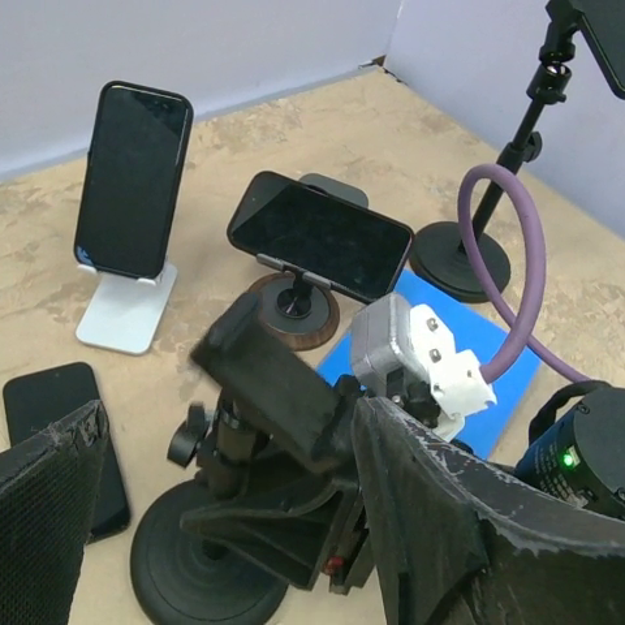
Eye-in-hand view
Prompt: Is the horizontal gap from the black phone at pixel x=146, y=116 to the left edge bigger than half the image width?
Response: no

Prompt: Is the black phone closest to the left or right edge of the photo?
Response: left

